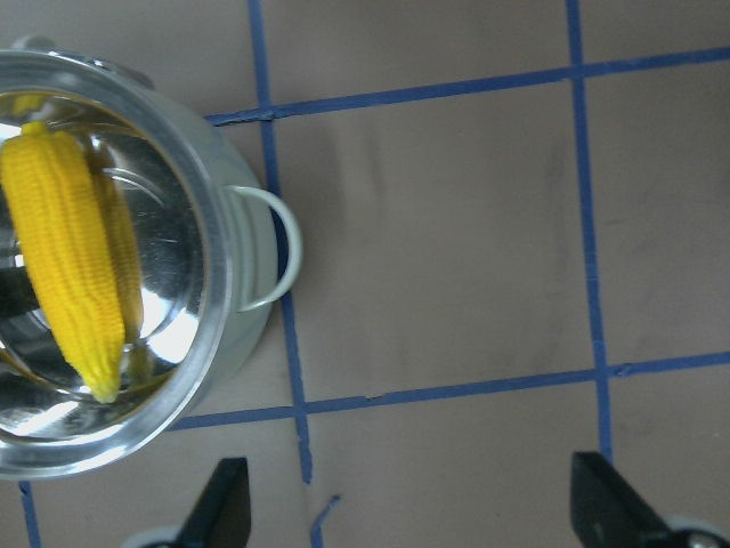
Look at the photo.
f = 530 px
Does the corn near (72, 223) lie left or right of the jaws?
left
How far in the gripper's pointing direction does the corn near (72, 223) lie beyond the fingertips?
about 180 mm
